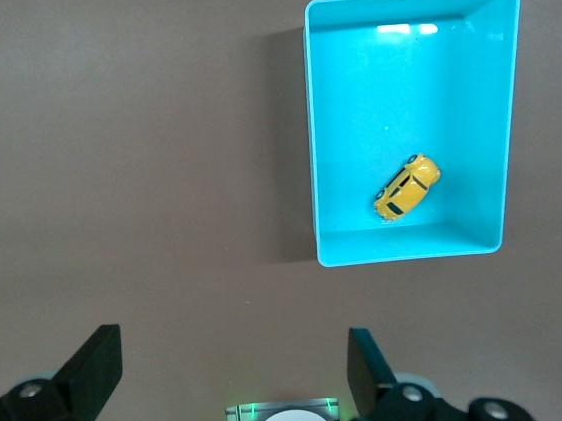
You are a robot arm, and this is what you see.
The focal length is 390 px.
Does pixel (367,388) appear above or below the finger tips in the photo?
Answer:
In the photo, pixel (367,388) is below the finger tips.
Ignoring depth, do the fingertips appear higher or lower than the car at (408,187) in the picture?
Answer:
The fingertips are lower in the picture.
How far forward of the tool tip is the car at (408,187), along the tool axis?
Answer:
Around 380 mm forward.
